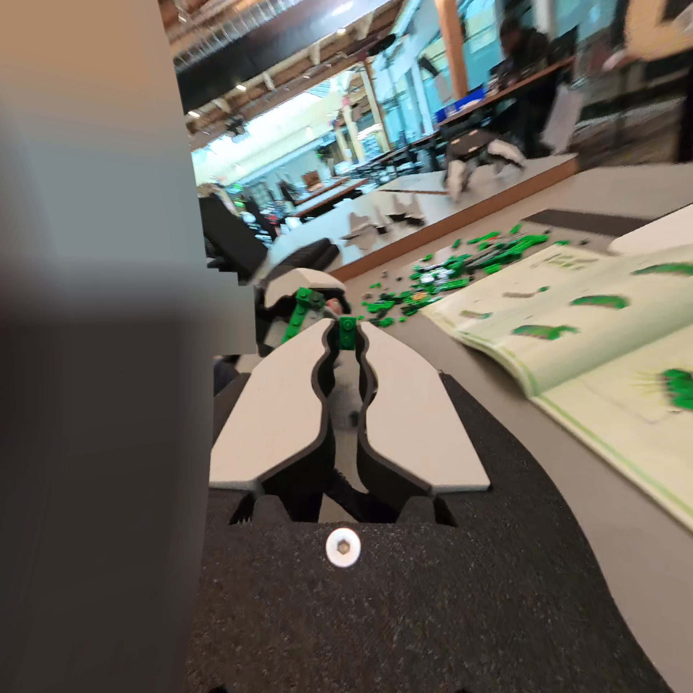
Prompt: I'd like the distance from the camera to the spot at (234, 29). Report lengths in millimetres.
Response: 3392

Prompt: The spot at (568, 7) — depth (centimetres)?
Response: 367.8

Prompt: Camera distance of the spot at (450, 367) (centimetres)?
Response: 26.7

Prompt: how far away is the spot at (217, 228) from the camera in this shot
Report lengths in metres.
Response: 1.005

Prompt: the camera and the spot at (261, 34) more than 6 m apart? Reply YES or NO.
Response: NO

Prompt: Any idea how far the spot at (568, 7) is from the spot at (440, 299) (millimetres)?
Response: 5997

